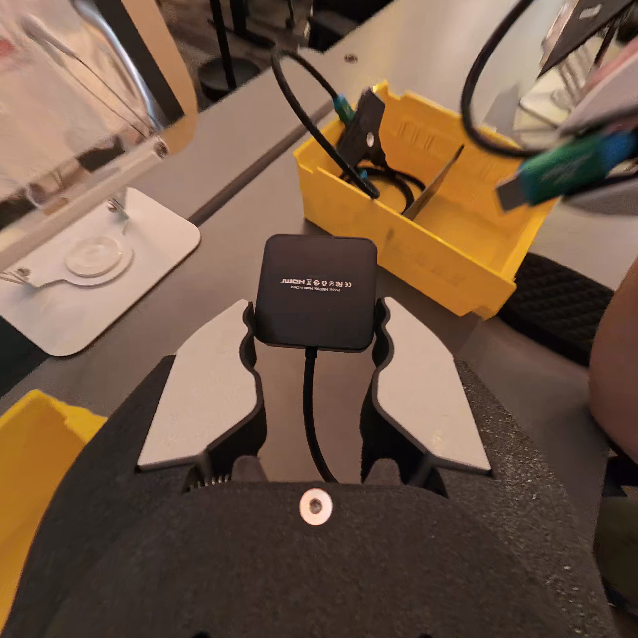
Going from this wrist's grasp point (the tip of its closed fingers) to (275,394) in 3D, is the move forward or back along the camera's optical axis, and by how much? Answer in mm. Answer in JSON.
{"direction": "forward", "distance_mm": 155}

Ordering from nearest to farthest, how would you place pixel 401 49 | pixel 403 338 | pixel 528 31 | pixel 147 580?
pixel 147 580
pixel 403 338
pixel 401 49
pixel 528 31

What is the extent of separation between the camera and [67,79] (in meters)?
0.194

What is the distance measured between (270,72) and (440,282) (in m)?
0.575

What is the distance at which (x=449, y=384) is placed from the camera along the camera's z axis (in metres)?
0.081

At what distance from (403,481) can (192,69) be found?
8.231 ft

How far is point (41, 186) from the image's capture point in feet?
0.657

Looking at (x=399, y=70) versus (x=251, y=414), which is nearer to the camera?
(x=251, y=414)

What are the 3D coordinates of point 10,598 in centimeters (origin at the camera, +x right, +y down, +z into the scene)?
(-25.2, 22.7, 21.8)

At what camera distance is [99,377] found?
292mm

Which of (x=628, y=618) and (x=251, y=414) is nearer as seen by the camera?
(x=251, y=414)

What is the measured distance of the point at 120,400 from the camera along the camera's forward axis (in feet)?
0.934

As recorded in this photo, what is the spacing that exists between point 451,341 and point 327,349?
0.874 ft

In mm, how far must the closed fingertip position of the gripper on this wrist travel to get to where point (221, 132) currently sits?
487

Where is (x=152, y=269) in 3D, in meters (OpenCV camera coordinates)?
(-0.215, -0.064, 0.346)

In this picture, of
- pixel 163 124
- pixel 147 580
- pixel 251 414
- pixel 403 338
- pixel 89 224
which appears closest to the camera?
pixel 147 580

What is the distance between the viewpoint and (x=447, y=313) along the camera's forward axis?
0.357 m

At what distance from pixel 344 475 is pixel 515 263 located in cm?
32.2

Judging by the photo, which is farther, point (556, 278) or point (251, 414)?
point (556, 278)

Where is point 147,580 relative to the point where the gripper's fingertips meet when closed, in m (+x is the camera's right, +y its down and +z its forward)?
(-0.025, 0.048, -0.103)

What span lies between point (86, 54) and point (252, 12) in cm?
292.2

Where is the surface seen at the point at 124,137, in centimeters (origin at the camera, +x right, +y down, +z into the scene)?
(-16.6, -15.5, 22.9)

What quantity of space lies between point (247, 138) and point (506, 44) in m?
0.819

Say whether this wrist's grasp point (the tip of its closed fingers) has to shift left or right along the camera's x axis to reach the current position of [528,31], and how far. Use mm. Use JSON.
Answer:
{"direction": "right", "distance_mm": 607}

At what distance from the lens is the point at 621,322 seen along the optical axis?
0.788ft

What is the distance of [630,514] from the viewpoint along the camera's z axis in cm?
32.1

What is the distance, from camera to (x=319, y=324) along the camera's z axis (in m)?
0.132
